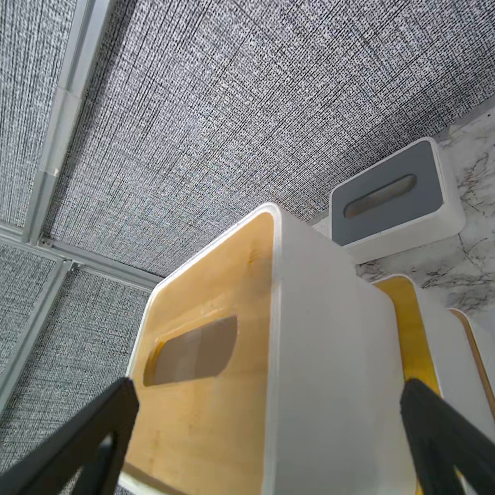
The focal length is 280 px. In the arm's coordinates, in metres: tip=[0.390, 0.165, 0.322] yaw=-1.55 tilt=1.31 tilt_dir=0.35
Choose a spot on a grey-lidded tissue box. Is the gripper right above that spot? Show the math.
Grey-lidded tissue box: pixel (397, 208)
Where the gripper would land: (288, 401)
Offset right in the image: about -0.016 m (measured in the arm's xy plane; from this camera angle, the point appears right of the landing spot)
Offset up in the image: about 0.258 m
Image right, in the arm's axes = (cos(yaw), sin(yaw)) = (cos(-1.55), sin(-1.55)) = (0.021, -1.000)
Image up, in the arm's axes = (-sin(yaw), cos(yaw)) = (1.000, 0.021)
Move = offset right * image right + offset up * image up = -0.016 * (0.021, -1.000) + 0.258 * (1.000, 0.021) = (0.258, 0.021) m
Goal = tip + move = (0.390, 0.165) + (0.258, 0.021) = (0.648, 0.186) m
Length of the move = sqrt(0.258^2 + 0.021^2) = 0.259 m
Lined up (within 0.02 m)? 0.259 >= 0.02, so no
